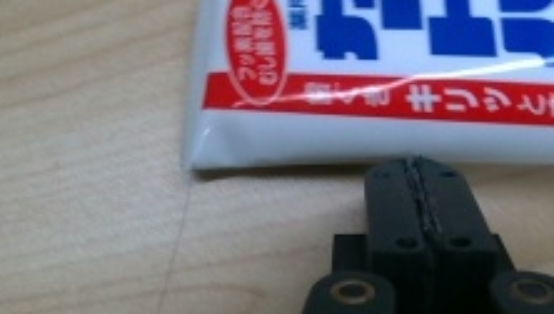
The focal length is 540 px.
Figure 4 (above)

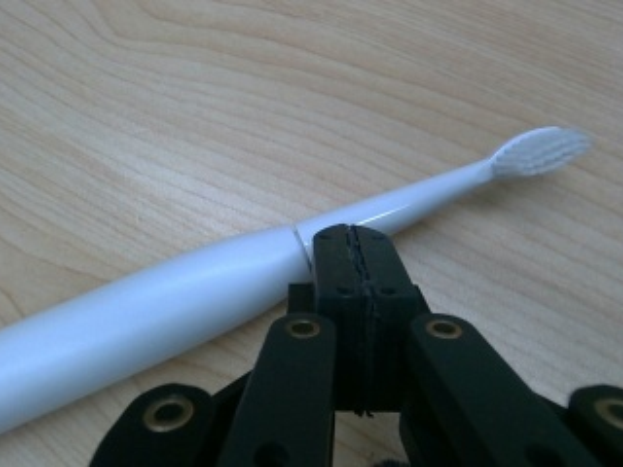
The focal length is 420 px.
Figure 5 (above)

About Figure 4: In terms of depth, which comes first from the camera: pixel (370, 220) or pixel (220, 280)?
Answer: pixel (370, 220)
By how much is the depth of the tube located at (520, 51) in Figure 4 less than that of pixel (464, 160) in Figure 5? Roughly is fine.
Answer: 3 centimetres
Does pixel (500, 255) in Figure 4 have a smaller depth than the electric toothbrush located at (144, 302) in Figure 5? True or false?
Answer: true
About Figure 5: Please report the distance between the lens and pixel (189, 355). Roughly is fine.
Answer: 12 centimetres
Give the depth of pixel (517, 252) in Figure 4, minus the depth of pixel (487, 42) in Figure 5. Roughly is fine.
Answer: -4 centimetres
